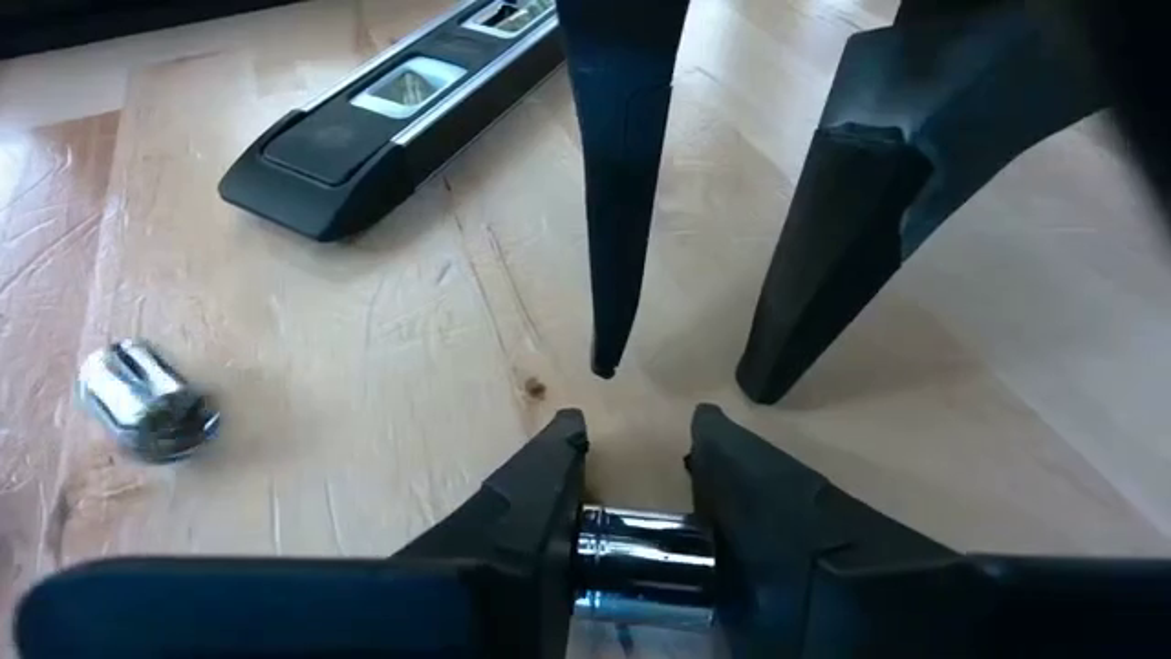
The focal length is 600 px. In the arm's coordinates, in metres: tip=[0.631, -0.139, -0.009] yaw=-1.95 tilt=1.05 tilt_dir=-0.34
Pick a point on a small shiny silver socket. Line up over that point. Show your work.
Small shiny silver socket: at (639, 546)
Where the gripper would land: (644, 446)
Gap right in the image ≈ -0.002 m
Gap up in the image ≈ -0.025 m
Image right, in the arm's axes = (cos(yaw), sin(yaw)) = (cos(-1.95), sin(-1.95)) = (-0.370, -0.929)
Image up, in the arm's axes = (-sin(yaw), cos(yaw)) = (0.929, -0.370)
Move = gap right × image right + gap up × image up = -0.002 × (-0.370, -0.929) + (-0.025) × (0.929, -0.370) = (-0.022, 0.011) m
Target = tip + move = (0.631, -0.139) + (-0.022, 0.011) = (0.609, -0.128) m
Distance to move = √((-0.022)² + 0.011²) = 0.025 m
Lined up already (within 0.02 m)? 0.025 ≥ 0.02, so no
